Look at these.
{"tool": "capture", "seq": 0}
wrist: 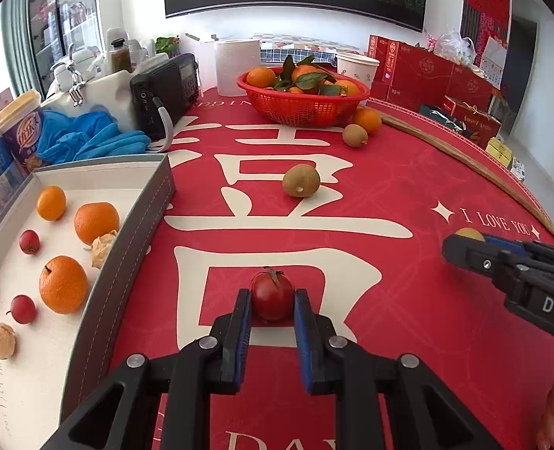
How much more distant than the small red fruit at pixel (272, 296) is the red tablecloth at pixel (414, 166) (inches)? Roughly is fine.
Roughly 5 inches.
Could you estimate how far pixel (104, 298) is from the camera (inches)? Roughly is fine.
Roughly 4 inches.
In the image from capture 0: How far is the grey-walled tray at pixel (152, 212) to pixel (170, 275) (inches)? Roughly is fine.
Roughly 2 inches.
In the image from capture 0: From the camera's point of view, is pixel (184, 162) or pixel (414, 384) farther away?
Pixel (184, 162).
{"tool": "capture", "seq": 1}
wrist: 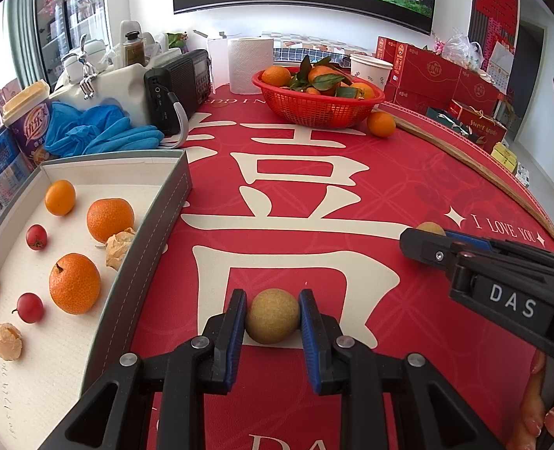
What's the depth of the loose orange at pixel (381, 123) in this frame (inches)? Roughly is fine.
Roughly 10 inches.
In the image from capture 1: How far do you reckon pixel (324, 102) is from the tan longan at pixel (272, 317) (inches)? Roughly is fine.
Roughly 8 inches.
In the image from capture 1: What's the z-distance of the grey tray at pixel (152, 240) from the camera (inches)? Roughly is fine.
Roughly 5 inches.
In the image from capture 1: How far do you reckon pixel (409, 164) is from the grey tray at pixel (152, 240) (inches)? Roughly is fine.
Roughly 10 inches.
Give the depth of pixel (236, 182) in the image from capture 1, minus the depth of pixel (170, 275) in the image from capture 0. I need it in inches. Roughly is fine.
2 inches.
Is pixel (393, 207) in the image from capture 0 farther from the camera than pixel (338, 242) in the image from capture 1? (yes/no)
Yes.
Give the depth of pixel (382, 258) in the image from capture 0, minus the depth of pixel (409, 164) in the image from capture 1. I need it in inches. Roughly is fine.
-3 inches.
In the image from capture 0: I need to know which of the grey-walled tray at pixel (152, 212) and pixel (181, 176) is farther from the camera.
Pixel (181, 176).
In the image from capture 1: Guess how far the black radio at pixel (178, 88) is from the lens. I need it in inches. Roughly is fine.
Roughly 9 inches.
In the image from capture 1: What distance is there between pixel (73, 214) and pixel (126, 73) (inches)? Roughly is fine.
Roughly 6 inches.
